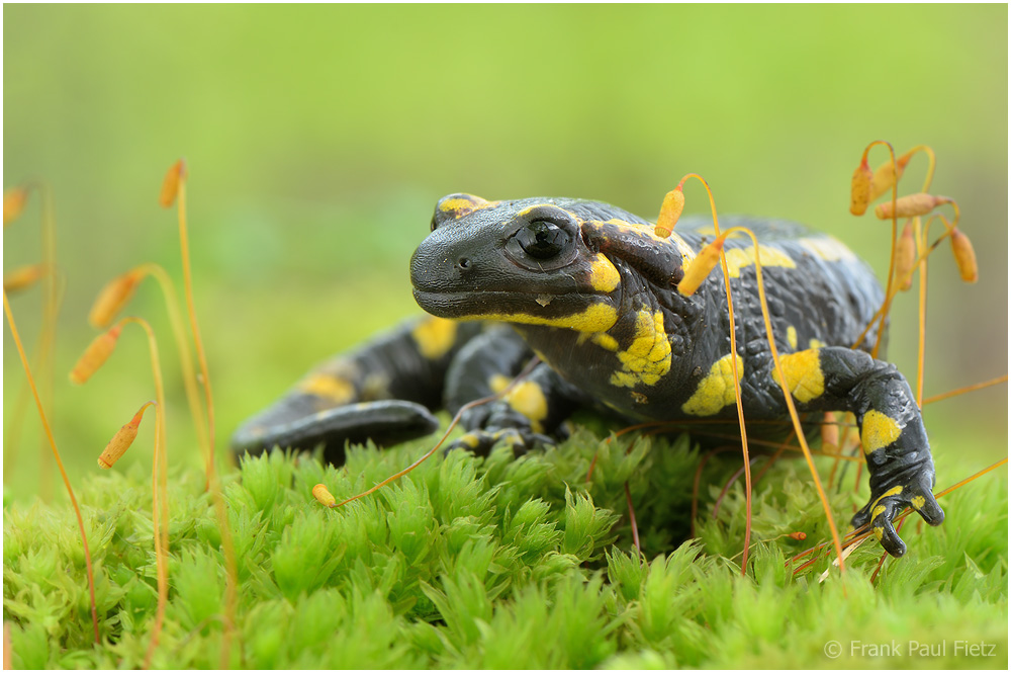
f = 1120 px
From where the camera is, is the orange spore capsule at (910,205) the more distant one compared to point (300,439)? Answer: Nope
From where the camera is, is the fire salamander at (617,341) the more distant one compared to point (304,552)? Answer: Yep
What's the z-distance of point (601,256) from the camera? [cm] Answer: 11.0
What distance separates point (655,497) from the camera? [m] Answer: 0.119
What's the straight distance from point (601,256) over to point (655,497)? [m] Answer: 0.028
